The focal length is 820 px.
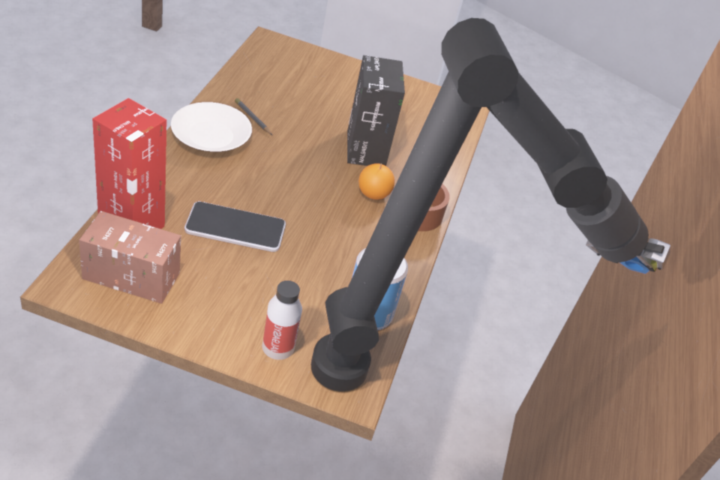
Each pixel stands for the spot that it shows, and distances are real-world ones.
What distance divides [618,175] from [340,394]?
241.2 cm

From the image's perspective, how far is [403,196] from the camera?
2.996 ft

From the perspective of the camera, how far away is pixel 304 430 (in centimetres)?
216.9

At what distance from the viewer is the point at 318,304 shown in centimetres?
122.9

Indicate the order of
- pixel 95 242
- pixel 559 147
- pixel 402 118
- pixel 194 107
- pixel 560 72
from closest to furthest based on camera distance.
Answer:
pixel 559 147, pixel 95 242, pixel 194 107, pixel 402 118, pixel 560 72

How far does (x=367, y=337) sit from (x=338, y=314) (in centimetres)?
4.7

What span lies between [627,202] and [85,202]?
2.033 metres

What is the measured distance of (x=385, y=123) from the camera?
1418 millimetres

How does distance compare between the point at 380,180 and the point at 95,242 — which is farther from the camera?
the point at 380,180

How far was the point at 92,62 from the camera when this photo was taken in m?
3.158

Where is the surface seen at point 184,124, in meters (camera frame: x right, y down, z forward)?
(-0.310, -0.205, 1.461)

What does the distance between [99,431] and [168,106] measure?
1384mm

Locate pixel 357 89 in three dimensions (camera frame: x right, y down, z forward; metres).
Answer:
(-0.005, -0.266, 1.459)

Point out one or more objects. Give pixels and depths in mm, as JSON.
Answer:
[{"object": "plate", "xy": [211, 127], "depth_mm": 1477}]

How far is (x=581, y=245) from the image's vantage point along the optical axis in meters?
2.901

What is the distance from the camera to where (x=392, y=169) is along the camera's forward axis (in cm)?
149.1

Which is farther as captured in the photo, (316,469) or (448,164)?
(316,469)

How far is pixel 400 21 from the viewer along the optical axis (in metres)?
3.065
